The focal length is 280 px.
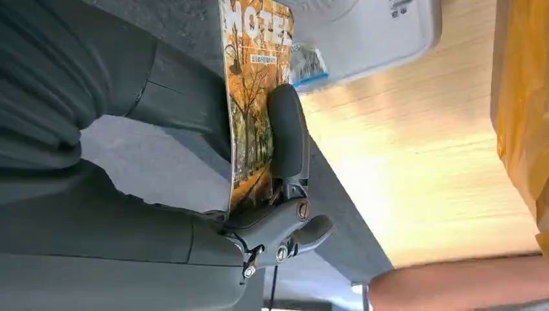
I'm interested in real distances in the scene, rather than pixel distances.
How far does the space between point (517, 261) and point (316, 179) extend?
1334 millimetres

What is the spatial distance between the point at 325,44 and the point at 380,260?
3.033 m

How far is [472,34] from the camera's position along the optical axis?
150mm

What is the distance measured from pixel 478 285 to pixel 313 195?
1.484 meters

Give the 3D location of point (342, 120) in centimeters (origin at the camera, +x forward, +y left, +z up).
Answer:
(21.6, -5.2, 2.9)

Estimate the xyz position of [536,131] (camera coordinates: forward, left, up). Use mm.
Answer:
(122, -115, 11)

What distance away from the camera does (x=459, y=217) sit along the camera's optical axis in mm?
311

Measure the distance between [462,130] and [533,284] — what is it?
0.978ft

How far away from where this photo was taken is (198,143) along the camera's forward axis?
1.541 meters

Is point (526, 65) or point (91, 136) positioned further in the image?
point (91, 136)

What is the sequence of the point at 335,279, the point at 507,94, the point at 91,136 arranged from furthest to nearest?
1. the point at 335,279
2. the point at 91,136
3. the point at 507,94

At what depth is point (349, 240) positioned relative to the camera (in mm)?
2422

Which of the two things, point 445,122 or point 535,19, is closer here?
point 535,19

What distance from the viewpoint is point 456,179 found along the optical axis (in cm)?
25.6

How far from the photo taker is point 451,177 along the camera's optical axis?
25.4 cm

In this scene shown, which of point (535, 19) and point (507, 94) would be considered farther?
point (507, 94)

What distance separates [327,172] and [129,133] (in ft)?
3.705

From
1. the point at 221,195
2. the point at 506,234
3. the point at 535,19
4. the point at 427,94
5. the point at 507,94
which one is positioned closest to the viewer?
the point at 535,19

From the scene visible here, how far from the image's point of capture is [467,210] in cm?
29.6

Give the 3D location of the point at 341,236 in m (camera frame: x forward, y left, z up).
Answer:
(2.391, -0.567, -0.679)

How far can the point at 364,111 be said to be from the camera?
205 mm

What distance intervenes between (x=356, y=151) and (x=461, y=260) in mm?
305

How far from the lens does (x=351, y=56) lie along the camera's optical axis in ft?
0.447
